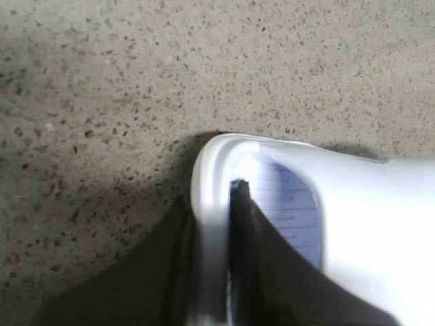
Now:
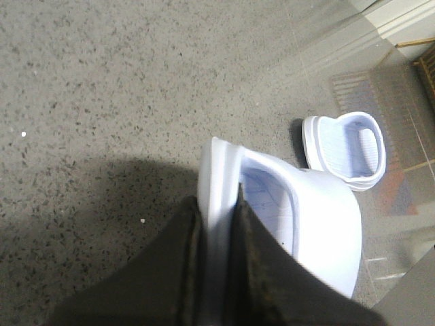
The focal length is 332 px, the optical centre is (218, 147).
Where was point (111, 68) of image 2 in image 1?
[352, 123]
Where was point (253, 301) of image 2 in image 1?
on the gripper
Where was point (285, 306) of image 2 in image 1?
on the gripper
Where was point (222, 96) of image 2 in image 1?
out of view
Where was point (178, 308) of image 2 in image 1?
on the gripper
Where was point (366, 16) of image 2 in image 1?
out of view
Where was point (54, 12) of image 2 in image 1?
[310, 59]
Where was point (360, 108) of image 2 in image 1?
out of view
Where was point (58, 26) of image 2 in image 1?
[312, 78]
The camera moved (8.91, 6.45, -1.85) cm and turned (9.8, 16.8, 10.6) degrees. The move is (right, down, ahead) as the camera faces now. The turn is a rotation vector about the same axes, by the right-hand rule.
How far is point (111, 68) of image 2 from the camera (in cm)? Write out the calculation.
Match in image 1: (352, 123)
Lens distortion: small
Corrected for the turn = (352, 123) rotated by (-9.8, -16.8, -10.6) degrees = (247, 166)
Disparity in x = 247 - 111 = 136 px
Pixels from centre = 247 - 218 = 29 px
Depth = (focal length × move right - pixels from centre × move ahead) / disparity = (332 × 8.91 - 29 × (-1.85)) / 136 = (2958.12 - (-53.65)) / 136 = 3011.77 / 136 = 22.1 cm
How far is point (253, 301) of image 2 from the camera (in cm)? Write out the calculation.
Match in image 1: it moves with the camera, so can't triangulate
Depth by eye ≈ 6.6 cm
